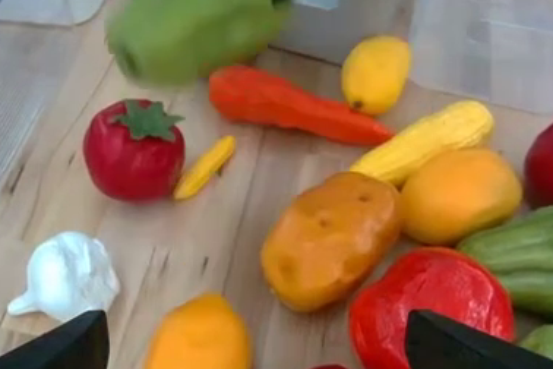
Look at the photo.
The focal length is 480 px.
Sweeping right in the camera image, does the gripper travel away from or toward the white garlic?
Away from
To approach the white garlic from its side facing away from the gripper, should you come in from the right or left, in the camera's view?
Left
